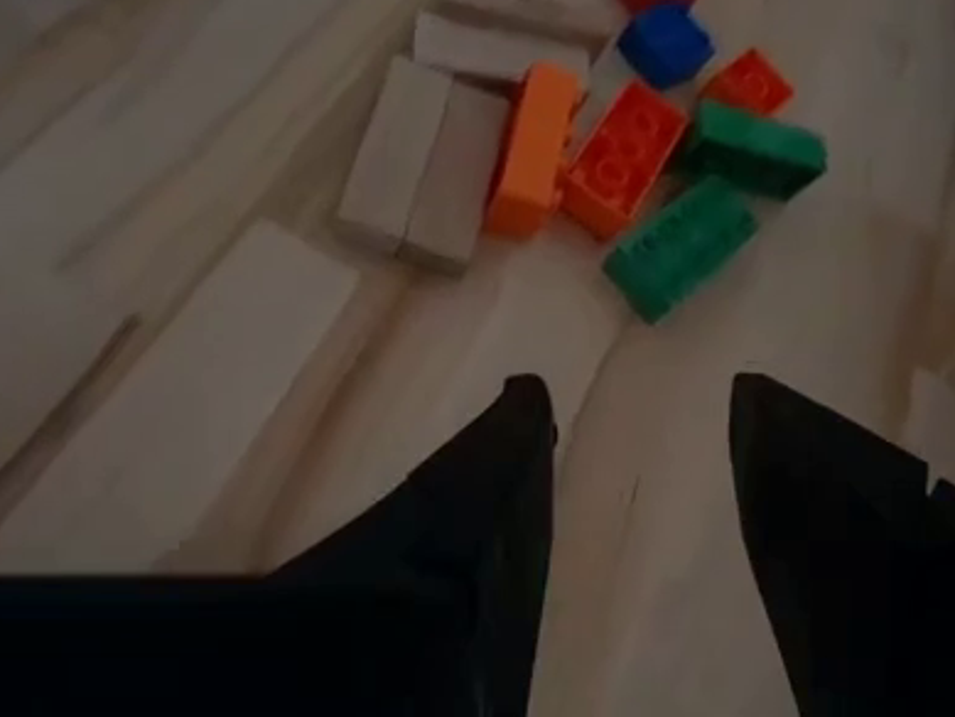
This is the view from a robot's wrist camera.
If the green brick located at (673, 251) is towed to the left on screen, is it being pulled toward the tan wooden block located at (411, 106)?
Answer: yes
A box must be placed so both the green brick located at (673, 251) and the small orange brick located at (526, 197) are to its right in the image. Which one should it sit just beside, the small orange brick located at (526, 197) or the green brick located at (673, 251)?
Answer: the small orange brick
